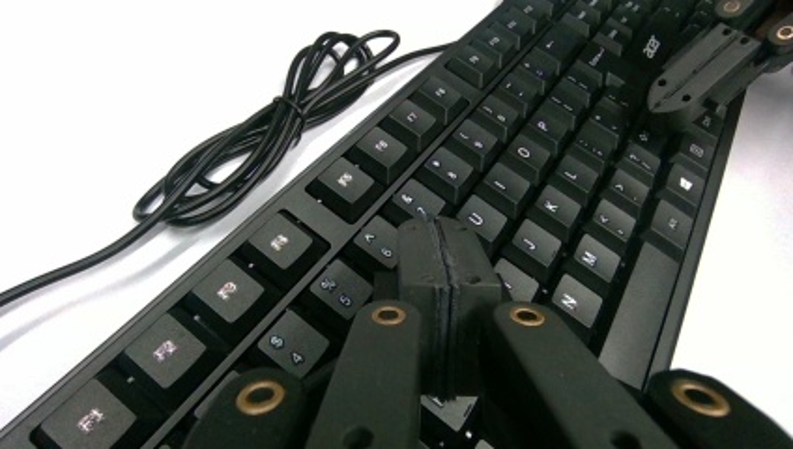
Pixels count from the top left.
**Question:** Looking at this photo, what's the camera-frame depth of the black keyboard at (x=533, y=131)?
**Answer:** Around 15.8 cm.

